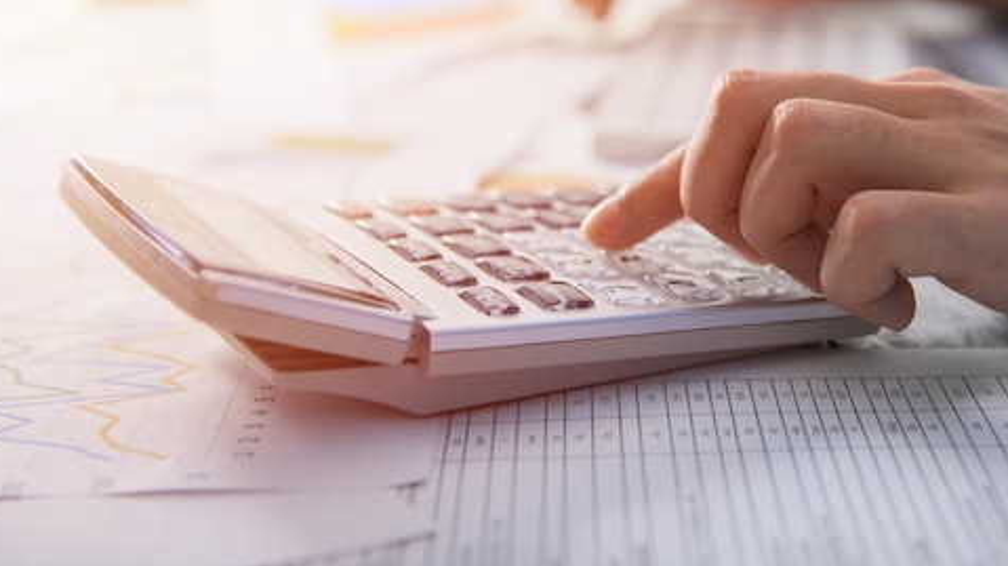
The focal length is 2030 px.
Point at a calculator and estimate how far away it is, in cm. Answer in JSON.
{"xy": [445, 289], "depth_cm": 38.9}
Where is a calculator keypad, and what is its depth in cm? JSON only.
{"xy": [556, 257], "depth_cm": 41.1}
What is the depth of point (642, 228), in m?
0.42
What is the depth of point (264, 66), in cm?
57.8
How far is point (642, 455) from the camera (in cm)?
37.3
